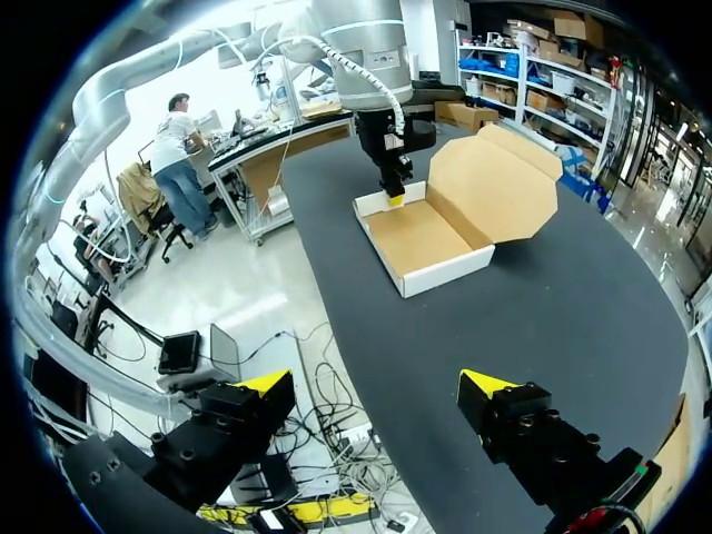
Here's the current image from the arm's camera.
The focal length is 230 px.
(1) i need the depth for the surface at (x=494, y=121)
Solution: Close to 162 cm.
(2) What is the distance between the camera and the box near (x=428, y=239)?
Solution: Estimated at 36 cm.
